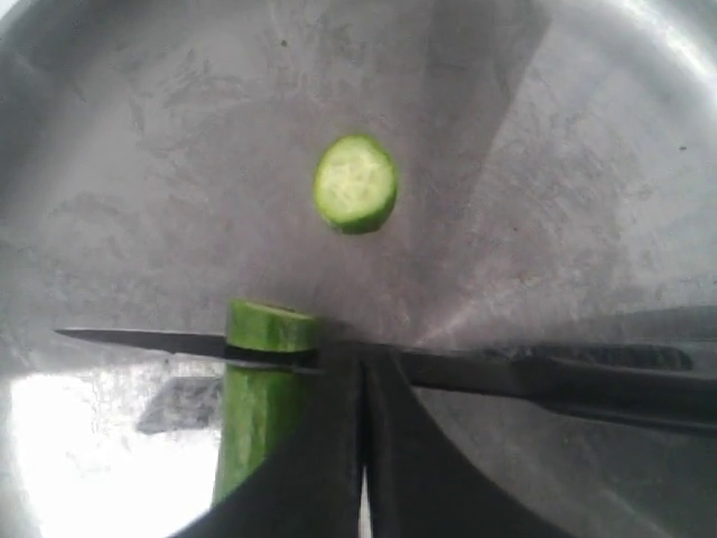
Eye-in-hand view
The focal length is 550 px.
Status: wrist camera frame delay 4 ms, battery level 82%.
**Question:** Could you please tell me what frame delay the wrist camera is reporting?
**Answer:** The wrist camera is reporting a frame delay of 4 ms.

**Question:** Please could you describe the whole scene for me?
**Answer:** A dark-bladed knife is cutting through a green vegetable that looks like a cucumber, on a shiny grey metal surface with a raised rim. One cut slice lies apart from the rest. Dark gripper parts reach in from the bottom edge, and bright light reflects off the metal at the lower left.

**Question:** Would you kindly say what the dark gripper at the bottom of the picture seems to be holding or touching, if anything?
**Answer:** It seems to be at the knife blade, though contact is unclear.

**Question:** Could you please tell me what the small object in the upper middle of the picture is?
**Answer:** It is a round slice of a green vegetable with a pale centre, which looks like cucumber.

**Question:** Of the steel plate near (560, 136) and the surface at (271, 339), which lies nearer to the camera?
**Answer:** The surface at (271, 339)

**Question:** How far are the black knife near (492, 374) and the steel plate near (560, 136) from each other, in centimetres? No need to be exact.
**Answer:** 7 cm

